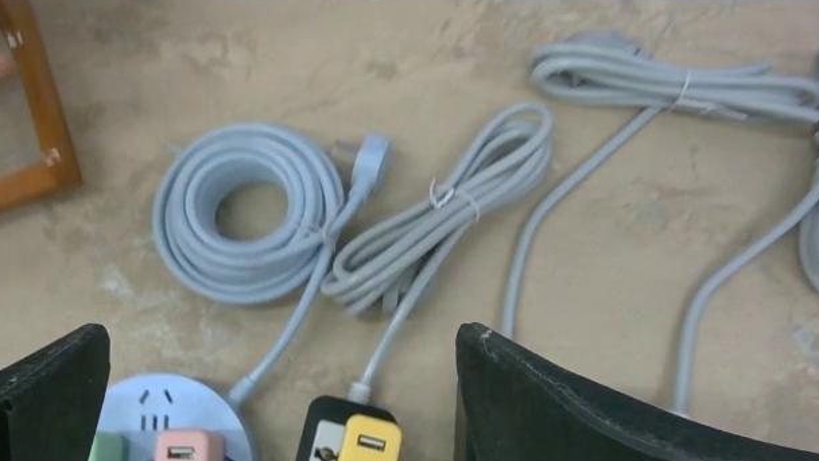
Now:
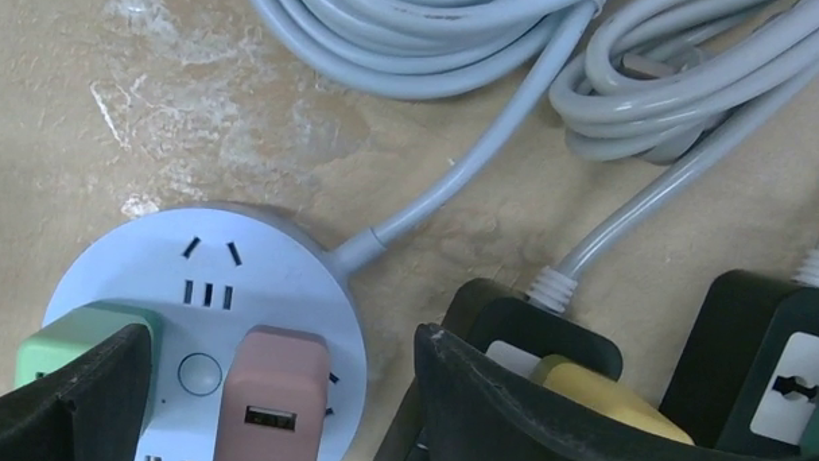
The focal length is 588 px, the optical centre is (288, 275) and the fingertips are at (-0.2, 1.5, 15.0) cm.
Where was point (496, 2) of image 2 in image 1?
[281, 249]
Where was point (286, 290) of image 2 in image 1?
[198, 411]
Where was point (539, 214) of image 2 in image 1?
[347, 357]
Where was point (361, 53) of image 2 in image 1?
[224, 285]
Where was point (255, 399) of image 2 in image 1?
[172, 443]
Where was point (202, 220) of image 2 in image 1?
[149, 379]
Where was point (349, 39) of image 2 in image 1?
[217, 279]
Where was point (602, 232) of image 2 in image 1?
[373, 355]
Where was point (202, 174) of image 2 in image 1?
[152, 366]
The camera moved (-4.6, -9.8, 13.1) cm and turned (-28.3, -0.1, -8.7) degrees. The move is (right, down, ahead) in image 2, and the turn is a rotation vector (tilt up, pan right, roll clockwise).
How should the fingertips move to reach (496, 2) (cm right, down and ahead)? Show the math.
In image 1: (281, 249)
Lens distortion: small
Without the rotation = (281, 249) rotated by (28.3, 0.1, 8.7) degrees = (311, -76)
Disparity in x = 311 - 496 = -185 px
Pixels from centre = 311 - 288 = 23 px
Depth = (focal length × move right - pixels from centre × move ahead) / disparity = (588 × (-4.6) - 23 × 13.1) / (-185) = (-2704.8 - 301.3) / (-185) = -3006.1 / (-185) = 16.2 cm
Right of the camera = (x - centre x) × depth / focal length = (496 - 288) × 16.2 / 588 = 5.7 cm
Down from the camera = (y - centre y) × depth / focal length = (2 - 275) × 16.2 / 588 = -7.5 cm
From the fingertips = (right, down, depth) - fingertips = (5.7, -7.5, 16.2) - (-0.2, 1.5, 15.0) = (5.9, -9.0, 1.2) cm
Between the fingers? no
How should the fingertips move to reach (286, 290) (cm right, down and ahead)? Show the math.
In image 1: (198, 411)
Lens distortion: small
Without the rotation = (198, 411) rotated by (28.3, 0.1, 8.7) degrees = (201, 100)
Disparity in y = 100 - 290 = -190 px
Pixels from centre = 100 - 275 = -175 px
Depth = (focal length × move down - pixels from centre × move ahead) / disparity = (588 × (-9.8) - (-175) × 13.1) / (-190) = (-5762.4 - (-2292.5)) / (-190) = -3469.9 / (-190) = 18.3 cm
Right of the camera = (x - centre x) × depth / focal length = (286 - 288) × 18.3 / 588 = -0.1 cm
Down from the camera = (y - centre y) × depth / focal length = (290 - 275) × 18.3 / 588 = 0.5 cm
From the fingertips = (right, down, depth) - fingertips = (-0.1, 0.5, 18.3) - (-0.2, 1.5, 15.0) = (0.1, -1.0, 3.3) cm
Between the fingers? no
